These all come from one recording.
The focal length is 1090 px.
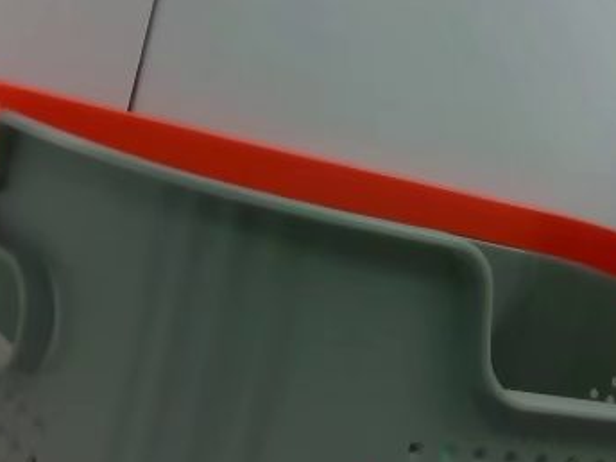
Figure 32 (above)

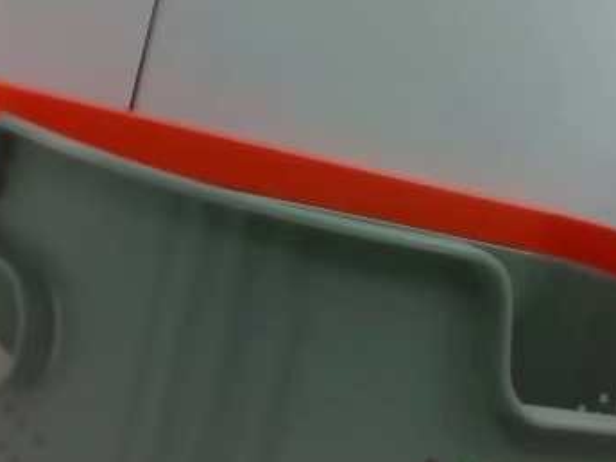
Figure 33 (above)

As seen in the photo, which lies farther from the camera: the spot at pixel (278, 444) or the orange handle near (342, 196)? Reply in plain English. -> Of the spot at pixel (278, 444) and the orange handle near (342, 196), the camera is farther from the orange handle near (342, 196).
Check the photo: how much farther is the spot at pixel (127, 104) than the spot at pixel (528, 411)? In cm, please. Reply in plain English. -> The difference in camera distance, the spot at pixel (127, 104) minus the spot at pixel (528, 411), is 21.7 cm.
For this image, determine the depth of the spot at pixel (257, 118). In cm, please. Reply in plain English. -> The estimated depth of the spot at pixel (257, 118) from the camera is 51.4 cm.
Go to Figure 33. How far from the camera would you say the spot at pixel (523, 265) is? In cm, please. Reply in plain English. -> Measured from the camera, the spot at pixel (523, 265) is 58.6 cm away.
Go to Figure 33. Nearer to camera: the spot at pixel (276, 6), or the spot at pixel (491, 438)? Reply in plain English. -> Of the two, the spot at pixel (276, 6) and the spot at pixel (491, 438), the one nearest the camera is the spot at pixel (491, 438).
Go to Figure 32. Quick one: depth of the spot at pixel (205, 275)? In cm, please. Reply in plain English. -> The estimated depth of the spot at pixel (205, 275) from the camera is 24.8 cm.
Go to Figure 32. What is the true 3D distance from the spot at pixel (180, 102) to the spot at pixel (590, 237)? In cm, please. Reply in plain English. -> The segment joining the spot at pixel (180, 102) and the spot at pixel (590, 237) has a length of 23.9 cm.
